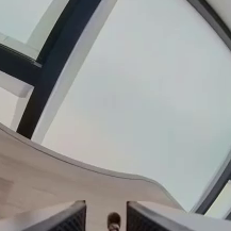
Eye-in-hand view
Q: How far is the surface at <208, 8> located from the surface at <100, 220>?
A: 125.4 cm
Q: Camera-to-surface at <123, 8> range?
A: 77.4 cm
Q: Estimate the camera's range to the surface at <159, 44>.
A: 88.5 cm
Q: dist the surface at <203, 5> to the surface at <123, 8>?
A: 54.5 cm
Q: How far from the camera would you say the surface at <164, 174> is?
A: 113.7 cm
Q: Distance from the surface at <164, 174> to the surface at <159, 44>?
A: 90.3 cm
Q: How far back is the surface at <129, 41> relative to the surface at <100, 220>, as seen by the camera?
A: 56.7 cm
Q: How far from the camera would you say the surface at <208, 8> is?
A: 87.0 cm
